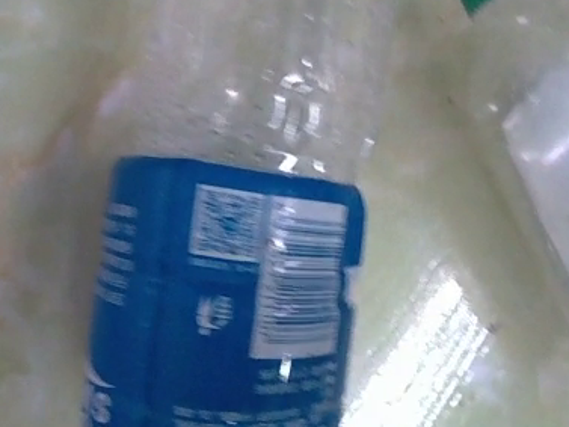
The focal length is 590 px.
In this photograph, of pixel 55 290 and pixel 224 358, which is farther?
pixel 55 290

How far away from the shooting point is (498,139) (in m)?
0.18

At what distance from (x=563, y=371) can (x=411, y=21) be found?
0.12 meters

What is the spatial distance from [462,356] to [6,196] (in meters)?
0.15

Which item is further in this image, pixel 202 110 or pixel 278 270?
pixel 202 110

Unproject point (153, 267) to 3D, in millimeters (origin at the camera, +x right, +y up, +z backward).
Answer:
(-26, -11, -119)

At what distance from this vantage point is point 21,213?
6.79 inches

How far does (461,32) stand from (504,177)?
49 millimetres

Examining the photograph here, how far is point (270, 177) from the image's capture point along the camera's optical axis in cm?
11.8

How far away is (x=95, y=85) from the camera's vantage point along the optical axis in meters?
0.17

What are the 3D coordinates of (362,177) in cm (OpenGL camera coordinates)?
(2.4, 1.1, -18.5)

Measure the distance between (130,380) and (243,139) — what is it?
8.4 centimetres

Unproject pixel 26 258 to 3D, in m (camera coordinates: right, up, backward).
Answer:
(-0.076, -0.013, -0.173)

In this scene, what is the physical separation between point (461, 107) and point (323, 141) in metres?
0.05

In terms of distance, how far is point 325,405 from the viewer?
13.1 centimetres

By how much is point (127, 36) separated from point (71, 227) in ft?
0.19

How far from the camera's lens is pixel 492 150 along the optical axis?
183 millimetres

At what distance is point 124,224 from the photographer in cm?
12.5

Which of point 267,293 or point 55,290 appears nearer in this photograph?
point 267,293

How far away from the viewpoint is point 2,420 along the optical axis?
173 millimetres

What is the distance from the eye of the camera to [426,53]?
0.19m
